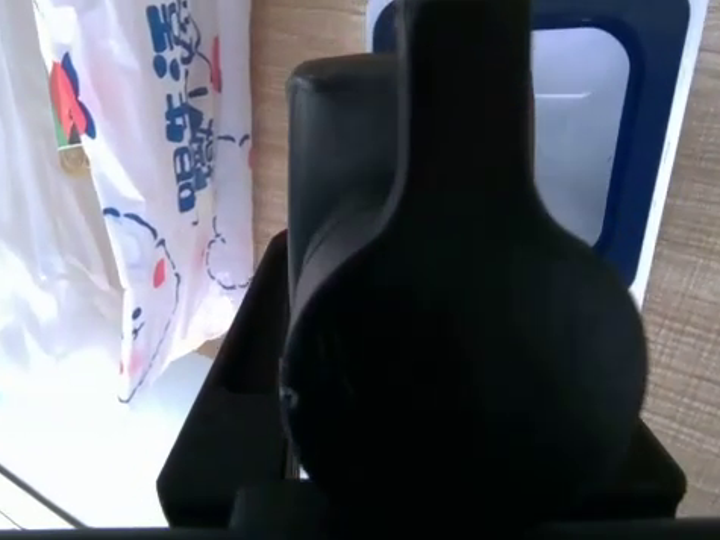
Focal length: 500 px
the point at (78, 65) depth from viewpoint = 18 cm
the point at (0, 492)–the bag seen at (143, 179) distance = 256 cm
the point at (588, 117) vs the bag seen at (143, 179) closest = The point at (588, 117)
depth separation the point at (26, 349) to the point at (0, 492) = 179 cm
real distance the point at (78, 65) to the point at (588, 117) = 17 cm
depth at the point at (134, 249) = 21 cm
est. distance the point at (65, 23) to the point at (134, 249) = 9 cm
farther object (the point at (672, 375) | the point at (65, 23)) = The point at (672, 375)
